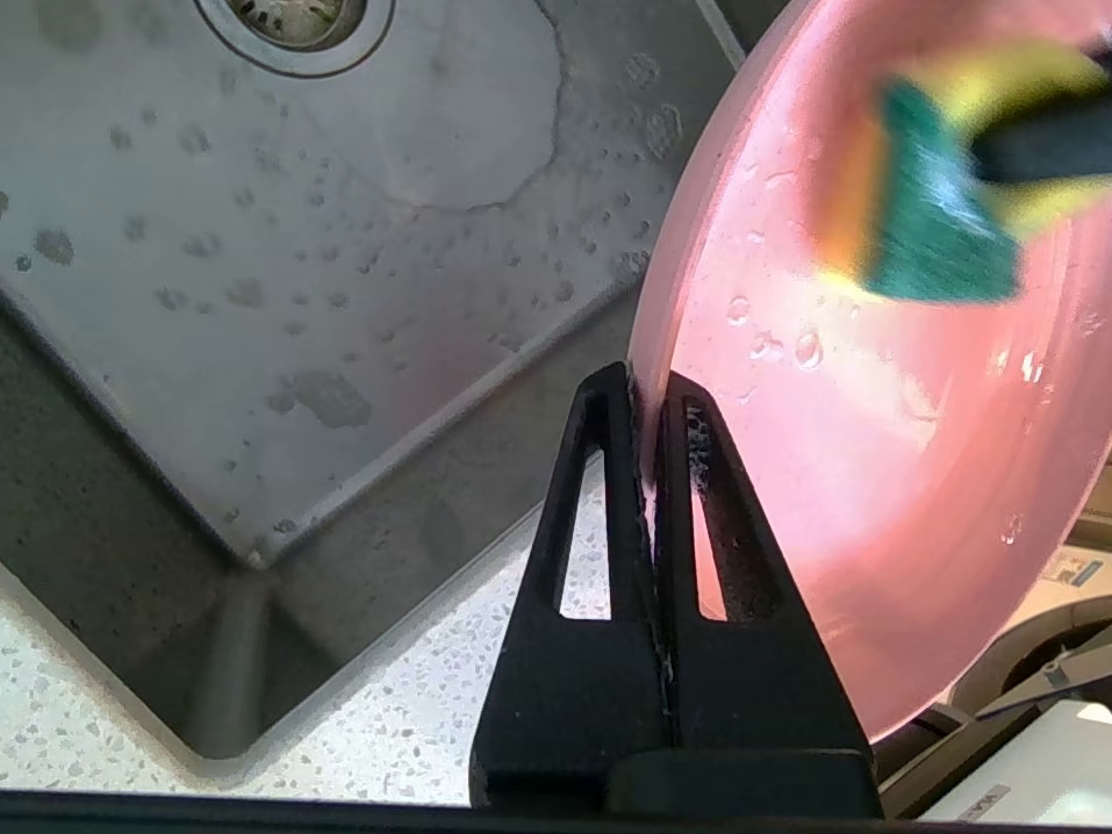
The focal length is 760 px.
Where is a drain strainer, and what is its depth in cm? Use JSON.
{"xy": [303, 36], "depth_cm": 45.3}
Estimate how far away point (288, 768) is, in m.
0.26
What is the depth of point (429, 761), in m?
0.28
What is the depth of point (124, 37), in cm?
42.3
